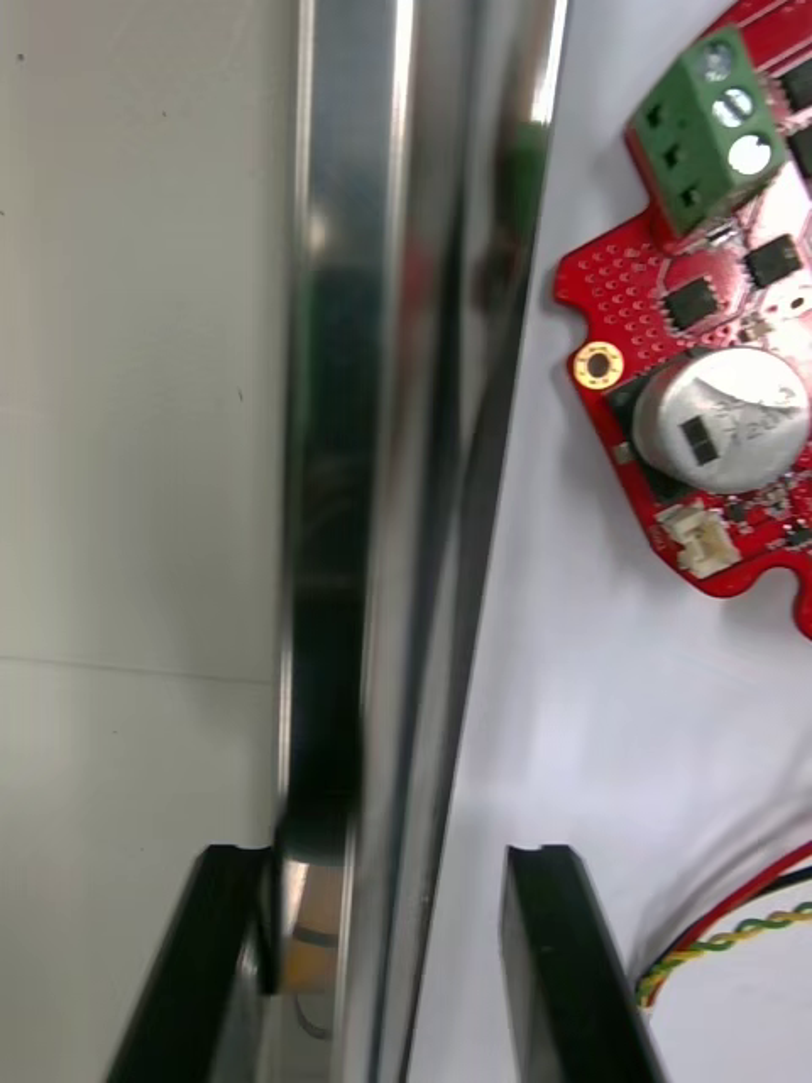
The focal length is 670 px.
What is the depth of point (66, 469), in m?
0.10
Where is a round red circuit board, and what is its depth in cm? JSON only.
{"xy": [633, 281], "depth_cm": 8.4}
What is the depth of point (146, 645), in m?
0.11
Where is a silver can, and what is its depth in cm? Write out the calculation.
Location: (728, 422)
Endpoints: (710, 352), (732, 494)
Size in pixels = sqrt((732 - 710)**2 + (494 - 352)**2) = 144 px
True size ~ 1.6 cm
Distance from the camera = focal length * true size / size in pixels = 670 * 1.6 / 144 = 7.4 cm
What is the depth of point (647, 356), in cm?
8.6
